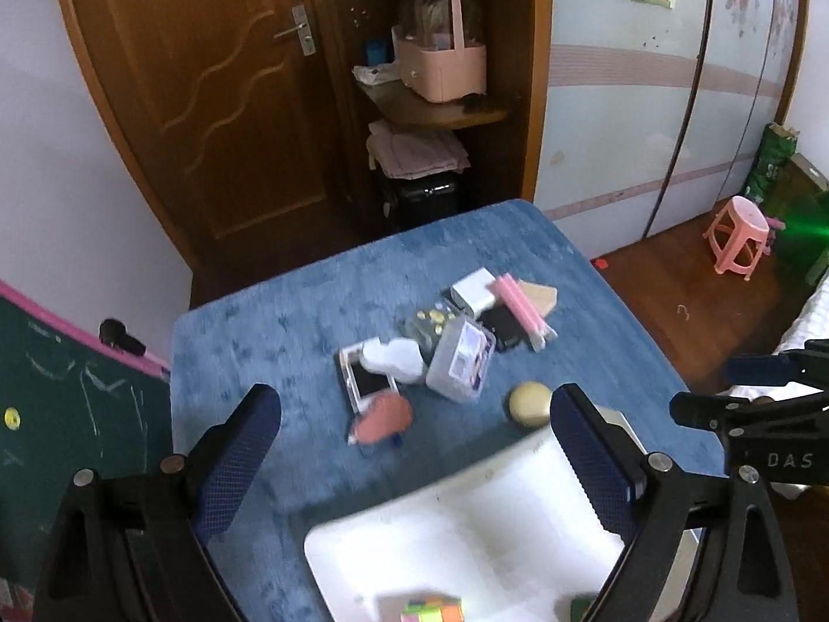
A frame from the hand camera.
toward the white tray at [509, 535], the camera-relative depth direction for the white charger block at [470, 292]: closer
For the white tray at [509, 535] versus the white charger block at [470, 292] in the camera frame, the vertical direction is down.
